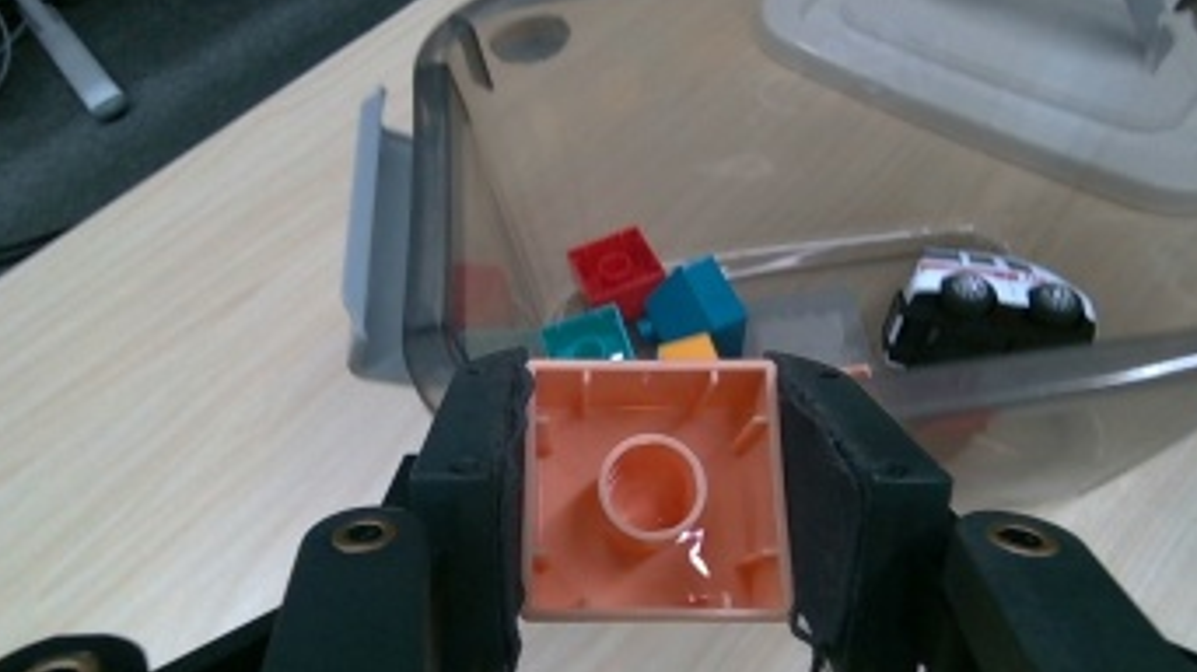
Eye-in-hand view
Query: If the black-and-white toy car and the orange building brick at pixel (x=652, y=491) traded places in a tray, with the orange building brick at pixel (x=652, y=491) moving to where the black-and-white toy car is, which way in the image would the orange building brick at pixel (x=652, y=491) move, left or right?
Result: right
Query: After a horizontal flip of the image, would the black-and-white toy car sit on the right side of the orange building brick at pixel (x=652, y=491)?
Result: no
Query: Someone ordered these by distance from the lens, farthest first: the orange building brick at pixel (x=652, y=491), then the black-and-white toy car. Is that correct or wrong?
Result: wrong
Query: Scanning the photo bottom row first and moving up, which gets encountered earlier, the black-and-white toy car or the orange building brick at pixel (x=652, y=491)?
Result: the orange building brick
Query: Assuming identical actual sizes, which would cover more pixels: the black-and-white toy car or the orange building brick at pixel (x=652, y=491)?
Result: the orange building brick
